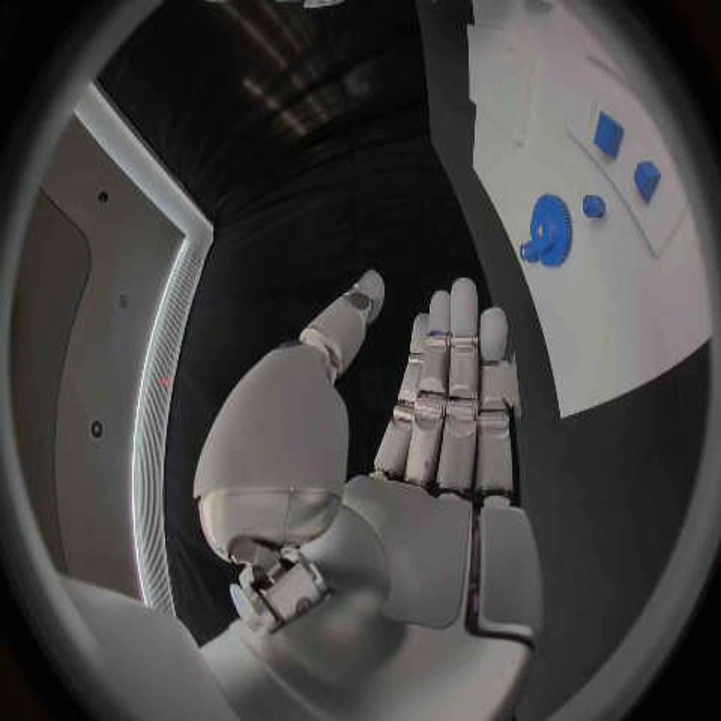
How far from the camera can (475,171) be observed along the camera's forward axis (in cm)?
28.2

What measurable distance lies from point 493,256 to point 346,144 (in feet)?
4.037

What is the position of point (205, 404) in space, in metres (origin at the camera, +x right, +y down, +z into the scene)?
(-0.830, 0.185, 0.868)

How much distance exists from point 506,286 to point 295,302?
77.8 centimetres

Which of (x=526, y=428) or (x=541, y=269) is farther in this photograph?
(x=526, y=428)

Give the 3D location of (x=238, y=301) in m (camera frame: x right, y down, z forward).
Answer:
(-0.686, -0.260, 0.975)

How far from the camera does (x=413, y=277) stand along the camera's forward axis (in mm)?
703

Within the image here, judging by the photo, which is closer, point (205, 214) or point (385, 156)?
point (385, 156)

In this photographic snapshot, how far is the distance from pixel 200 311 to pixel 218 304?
0.225 m

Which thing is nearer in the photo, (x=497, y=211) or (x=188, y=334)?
(x=497, y=211)

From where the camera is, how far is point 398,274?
724mm

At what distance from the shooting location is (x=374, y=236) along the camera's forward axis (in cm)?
80.4

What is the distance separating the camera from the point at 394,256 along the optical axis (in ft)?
2.463

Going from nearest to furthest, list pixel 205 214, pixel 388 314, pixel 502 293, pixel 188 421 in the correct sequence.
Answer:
pixel 502 293 → pixel 388 314 → pixel 188 421 → pixel 205 214

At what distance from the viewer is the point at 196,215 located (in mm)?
1184

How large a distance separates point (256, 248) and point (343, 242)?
60.2 cm

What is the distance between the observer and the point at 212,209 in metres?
1.230

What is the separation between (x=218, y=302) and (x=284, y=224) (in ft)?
1.809

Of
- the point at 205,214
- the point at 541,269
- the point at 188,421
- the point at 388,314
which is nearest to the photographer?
the point at 541,269

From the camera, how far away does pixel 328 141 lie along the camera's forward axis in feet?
3.312

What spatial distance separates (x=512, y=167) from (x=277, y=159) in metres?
1.469

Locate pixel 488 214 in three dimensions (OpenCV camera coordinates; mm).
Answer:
(219, -206, 283)

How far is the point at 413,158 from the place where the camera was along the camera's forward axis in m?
0.881
